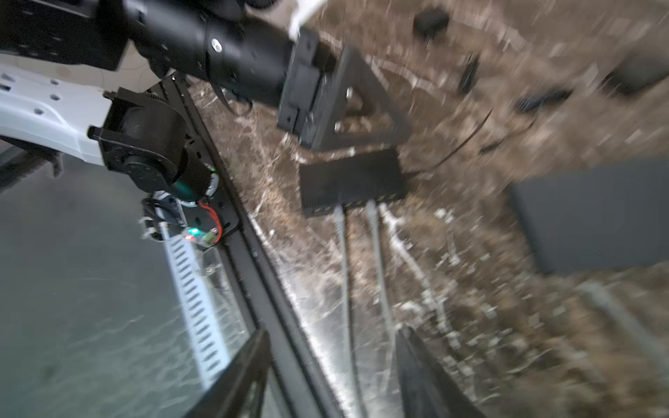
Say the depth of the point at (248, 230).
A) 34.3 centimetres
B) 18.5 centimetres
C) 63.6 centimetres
A
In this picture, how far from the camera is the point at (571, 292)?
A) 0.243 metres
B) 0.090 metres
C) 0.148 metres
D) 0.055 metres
A
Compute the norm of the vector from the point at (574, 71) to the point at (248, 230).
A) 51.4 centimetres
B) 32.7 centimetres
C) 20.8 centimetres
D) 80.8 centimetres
A
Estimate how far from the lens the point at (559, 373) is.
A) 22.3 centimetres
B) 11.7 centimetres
A
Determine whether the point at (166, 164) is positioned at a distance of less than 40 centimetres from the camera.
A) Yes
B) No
A
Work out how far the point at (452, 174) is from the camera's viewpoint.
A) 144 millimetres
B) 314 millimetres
B
